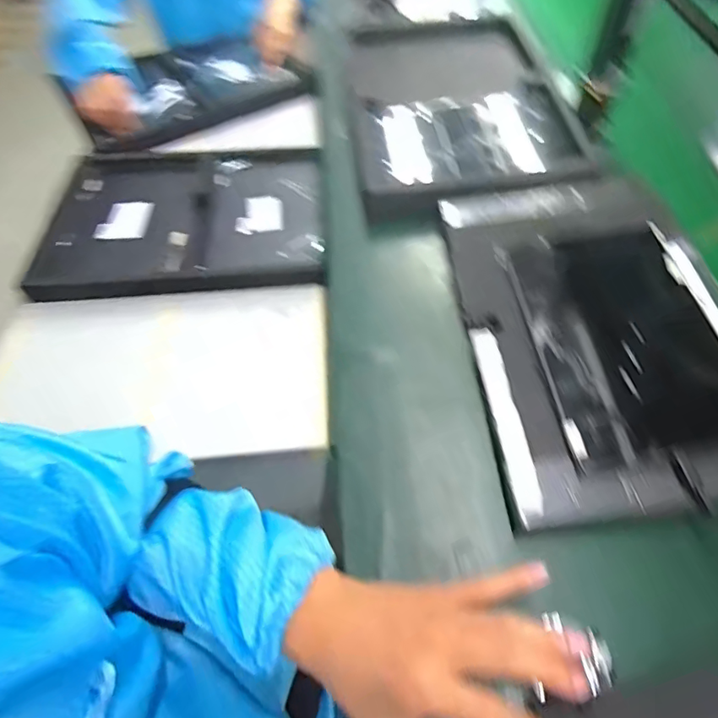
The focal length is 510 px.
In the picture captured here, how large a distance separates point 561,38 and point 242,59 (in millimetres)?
1205

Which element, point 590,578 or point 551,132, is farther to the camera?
point 551,132

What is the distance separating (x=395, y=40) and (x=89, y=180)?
542mm

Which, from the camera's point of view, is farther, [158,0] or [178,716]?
[158,0]

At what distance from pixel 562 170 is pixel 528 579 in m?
0.470

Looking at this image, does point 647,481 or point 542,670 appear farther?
point 647,481

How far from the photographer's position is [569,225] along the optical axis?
0.545m

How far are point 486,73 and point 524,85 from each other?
14.7cm

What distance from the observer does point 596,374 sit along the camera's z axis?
441mm

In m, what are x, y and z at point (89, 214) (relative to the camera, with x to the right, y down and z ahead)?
(-0.396, -0.220, 0.808)

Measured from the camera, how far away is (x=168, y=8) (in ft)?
3.518

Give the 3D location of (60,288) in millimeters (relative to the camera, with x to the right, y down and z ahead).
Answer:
(-381, -94, 710)

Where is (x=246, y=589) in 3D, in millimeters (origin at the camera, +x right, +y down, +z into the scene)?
(-73, 156, 363)

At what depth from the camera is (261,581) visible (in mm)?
360

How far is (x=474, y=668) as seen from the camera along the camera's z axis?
30.3cm

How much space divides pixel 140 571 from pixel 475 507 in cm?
25.4

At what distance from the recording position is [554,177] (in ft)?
1.899

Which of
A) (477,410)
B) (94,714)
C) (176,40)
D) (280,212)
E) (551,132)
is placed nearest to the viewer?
(94,714)

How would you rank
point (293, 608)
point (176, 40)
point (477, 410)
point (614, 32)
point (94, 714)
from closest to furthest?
point (94, 714), point (293, 608), point (477, 410), point (614, 32), point (176, 40)

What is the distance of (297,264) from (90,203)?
1.184 feet

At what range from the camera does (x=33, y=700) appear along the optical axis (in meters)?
0.231

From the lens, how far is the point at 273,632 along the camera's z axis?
0.345 m

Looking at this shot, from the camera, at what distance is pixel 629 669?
34.2 centimetres
